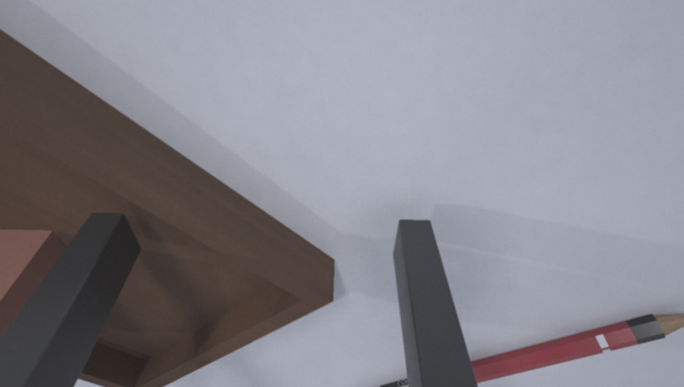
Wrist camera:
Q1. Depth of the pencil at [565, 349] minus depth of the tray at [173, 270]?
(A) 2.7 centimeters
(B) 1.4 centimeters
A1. A

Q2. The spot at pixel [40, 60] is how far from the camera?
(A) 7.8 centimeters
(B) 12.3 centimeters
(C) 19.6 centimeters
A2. A

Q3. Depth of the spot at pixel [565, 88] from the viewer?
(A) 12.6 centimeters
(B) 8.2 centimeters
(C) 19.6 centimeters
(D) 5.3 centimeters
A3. B

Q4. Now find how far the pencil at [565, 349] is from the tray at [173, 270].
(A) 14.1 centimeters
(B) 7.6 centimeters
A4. A

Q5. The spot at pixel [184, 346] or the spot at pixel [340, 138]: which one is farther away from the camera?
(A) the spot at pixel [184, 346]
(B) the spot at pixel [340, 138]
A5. A

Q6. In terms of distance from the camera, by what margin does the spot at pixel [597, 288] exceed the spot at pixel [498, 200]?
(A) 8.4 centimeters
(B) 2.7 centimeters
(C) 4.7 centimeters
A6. B

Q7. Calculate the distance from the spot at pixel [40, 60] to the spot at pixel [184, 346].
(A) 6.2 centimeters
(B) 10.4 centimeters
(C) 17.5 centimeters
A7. B

